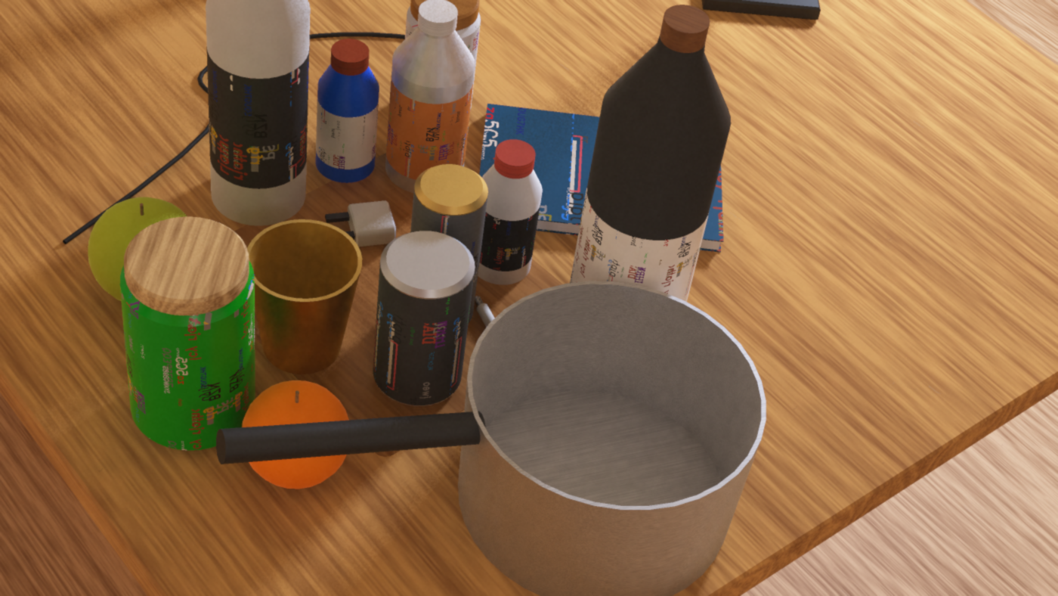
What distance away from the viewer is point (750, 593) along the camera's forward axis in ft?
6.55

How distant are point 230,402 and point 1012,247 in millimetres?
679

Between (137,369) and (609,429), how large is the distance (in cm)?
34.2

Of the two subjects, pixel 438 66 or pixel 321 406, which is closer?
pixel 321 406

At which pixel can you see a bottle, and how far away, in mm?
(347, 114), 1383 mm

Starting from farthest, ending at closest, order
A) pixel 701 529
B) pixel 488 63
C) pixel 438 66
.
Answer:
1. pixel 488 63
2. pixel 438 66
3. pixel 701 529

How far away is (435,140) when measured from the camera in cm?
139.4

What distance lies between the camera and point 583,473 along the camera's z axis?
49.03 inches

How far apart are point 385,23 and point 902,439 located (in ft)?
2.01

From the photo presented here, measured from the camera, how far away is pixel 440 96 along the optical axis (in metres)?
1.36

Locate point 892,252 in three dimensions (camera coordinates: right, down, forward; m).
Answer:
(0.302, -0.038, 1.450)

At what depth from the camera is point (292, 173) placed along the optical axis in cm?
136.6

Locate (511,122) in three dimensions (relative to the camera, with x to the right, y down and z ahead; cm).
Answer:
(-1.5, -15.0, 149.2)

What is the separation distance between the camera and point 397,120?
139.4cm

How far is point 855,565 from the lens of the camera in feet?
6.69

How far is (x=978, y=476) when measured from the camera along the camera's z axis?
2.16 meters

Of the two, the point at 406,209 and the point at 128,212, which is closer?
the point at 128,212

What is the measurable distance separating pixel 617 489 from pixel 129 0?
26.52 inches
